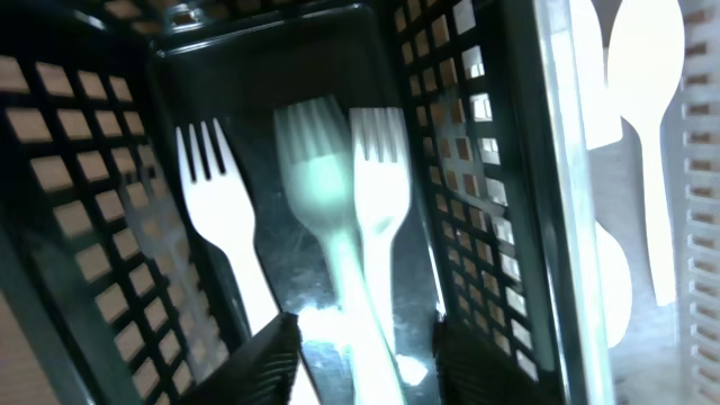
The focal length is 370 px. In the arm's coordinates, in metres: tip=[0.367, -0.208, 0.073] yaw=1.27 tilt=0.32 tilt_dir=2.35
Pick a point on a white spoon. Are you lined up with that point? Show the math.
White spoon: pixel (646, 56)
Where the gripper would land: (338, 256)
Gap right in the image ~ 0.148 m
Gap up in the image ~ 0.090 m
Image right, in the arm's axes = (cos(yaw), sin(yaw)) = (cos(1.27), sin(1.27)) = (0.296, 0.955)
Image up, in the arm's axes = (-sin(yaw), cos(yaw)) = (-0.955, 0.296)
Move = gap right * image right + gap up * image up = 0.148 * (0.296, 0.955) + 0.090 * (-0.955, 0.296) = (-0.042, 0.168) m
New position = tip + move = (0.367, -0.208) + (-0.042, 0.168) = (0.325, -0.040) m
Distance to move = sqrt((-0.042)**2 + 0.168**2) = 0.173 m
Lined up (within 0.02 m)? 0.173 >= 0.02, so no
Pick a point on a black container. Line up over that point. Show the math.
Black container: pixel (439, 56)
Where the gripper would land: (338, 256)
Gap right in the image ~ 0.030 m
Gap up in the image ~ 0.076 m
Image right, in the arm's axes = (cos(yaw), sin(yaw)) = (cos(1.27), sin(1.27)) = (0.296, 0.955)
Image up, in the arm's axes = (-sin(yaw), cos(yaw)) = (-0.955, 0.296)
Move = gap right * image right + gap up * image up = 0.030 * (0.296, 0.955) + 0.076 * (-0.955, 0.296) = (-0.064, 0.051) m
New position = tip + move = (0.367, -0.208) + (-0.064, 0.051) = (0.303, -0.157) m
Distance to move = sqrt((-0.064)**2 + 0.051**2) = 0.082 m
Already lined up (within 0.02 m)? 0.082 >= 0.02, so no
